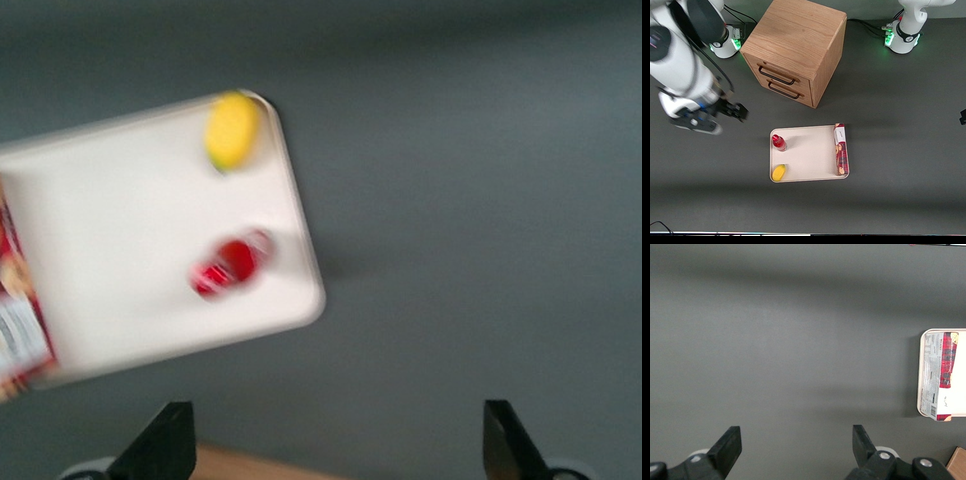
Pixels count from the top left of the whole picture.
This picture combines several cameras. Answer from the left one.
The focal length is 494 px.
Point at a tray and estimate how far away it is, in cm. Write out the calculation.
Position in the image: (118, 254)
Endpoints: (30, 264), (299, 201)
Size in the image = sqrt((299 - 30)^2 + (264 - 201)^2) = 276 px
Real size ≈ 32.2 cm
Depth = focal length * real size / size in the image = 494 * 32.2 / 276 = 57.6 cm
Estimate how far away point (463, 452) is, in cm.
62.3
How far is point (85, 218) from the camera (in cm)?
56.1
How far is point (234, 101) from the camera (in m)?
0.51
